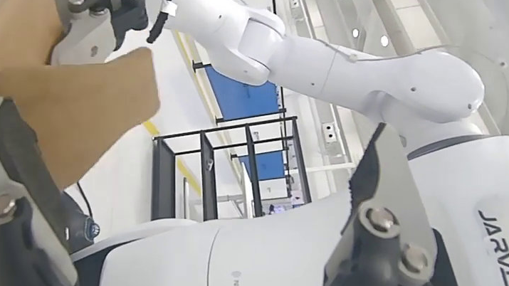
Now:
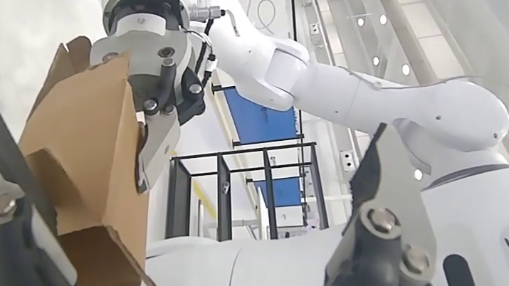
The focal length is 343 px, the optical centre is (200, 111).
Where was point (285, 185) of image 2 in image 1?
[269, 159]
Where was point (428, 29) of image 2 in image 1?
[406, 0]
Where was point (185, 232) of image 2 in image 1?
[171, 211]
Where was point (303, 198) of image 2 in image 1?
[287, 170]
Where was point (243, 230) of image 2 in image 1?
[229, 205]
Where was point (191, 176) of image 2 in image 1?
[174, 155]
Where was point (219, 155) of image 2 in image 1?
[202, 133]
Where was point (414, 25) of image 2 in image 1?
out of view
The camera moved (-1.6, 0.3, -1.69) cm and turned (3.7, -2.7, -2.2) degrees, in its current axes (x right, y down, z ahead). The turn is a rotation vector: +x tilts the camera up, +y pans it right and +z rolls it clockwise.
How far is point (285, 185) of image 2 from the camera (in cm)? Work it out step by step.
Same point in image 1: (269, 159)
Lens distortion: small
Corrected for the turn = (269, 159) rotated by (-3.7, 2.7, 2.2) degrees = (285, 185)
Parallax in x = 285 - 285 = 0 px, too small to triangulate
Depth by eye ~ 364.4 cm
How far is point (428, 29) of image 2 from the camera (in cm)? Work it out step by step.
Same point in image 1: (406, 0)
Lens distortion: too large to triangulate
Depth by eye ~ 469.7 cm
